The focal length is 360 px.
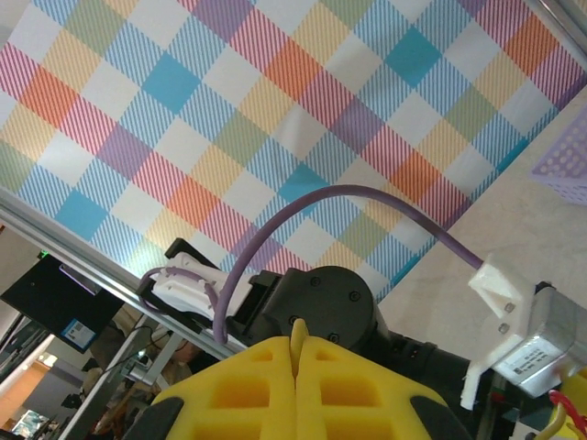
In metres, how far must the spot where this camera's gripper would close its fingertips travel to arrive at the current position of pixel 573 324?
0.154

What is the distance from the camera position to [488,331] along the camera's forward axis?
7.89 inches

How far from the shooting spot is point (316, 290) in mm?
220

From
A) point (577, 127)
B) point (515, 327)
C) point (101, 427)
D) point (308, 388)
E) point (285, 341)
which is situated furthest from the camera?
point (101, 427)

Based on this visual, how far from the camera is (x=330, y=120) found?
0.754 meters

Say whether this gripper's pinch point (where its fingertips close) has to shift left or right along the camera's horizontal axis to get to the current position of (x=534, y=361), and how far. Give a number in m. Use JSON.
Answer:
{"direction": "right", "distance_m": 0.117}

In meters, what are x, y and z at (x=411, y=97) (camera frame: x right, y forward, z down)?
(0.256, 0.751, -0.259)

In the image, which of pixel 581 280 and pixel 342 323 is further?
pixel 581 280

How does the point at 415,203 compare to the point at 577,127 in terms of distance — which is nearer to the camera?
the point at 577,127

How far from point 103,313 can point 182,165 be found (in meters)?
0.459

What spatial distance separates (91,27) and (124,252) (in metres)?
0.458

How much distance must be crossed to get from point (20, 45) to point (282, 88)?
0.505 metres

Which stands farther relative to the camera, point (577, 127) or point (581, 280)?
point (577, 127)

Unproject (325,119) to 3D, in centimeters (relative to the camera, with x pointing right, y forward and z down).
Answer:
(7.5, 75.4, -21.3)

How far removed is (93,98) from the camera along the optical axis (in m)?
0.717

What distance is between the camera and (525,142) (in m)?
0.791

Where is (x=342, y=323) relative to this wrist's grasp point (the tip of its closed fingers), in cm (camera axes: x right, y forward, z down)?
(2.8, 10.9, 2.2)

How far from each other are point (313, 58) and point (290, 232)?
0.368 metres

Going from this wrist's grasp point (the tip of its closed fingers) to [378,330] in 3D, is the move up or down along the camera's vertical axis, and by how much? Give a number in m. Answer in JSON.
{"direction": "down", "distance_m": 0.028}

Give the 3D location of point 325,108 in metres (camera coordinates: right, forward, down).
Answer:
(0.075, 0.747, -0.234)

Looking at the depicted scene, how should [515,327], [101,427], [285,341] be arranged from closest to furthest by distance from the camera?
1. [285,341]
2. [515,327]
3. [101,427]

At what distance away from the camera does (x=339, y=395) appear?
7.2 centimetres

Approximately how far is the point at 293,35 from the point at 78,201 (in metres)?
0.569

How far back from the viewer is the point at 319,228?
0.817m

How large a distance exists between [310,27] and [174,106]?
1.027 feet

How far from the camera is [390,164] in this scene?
0.786 m

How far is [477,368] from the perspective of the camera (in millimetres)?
195
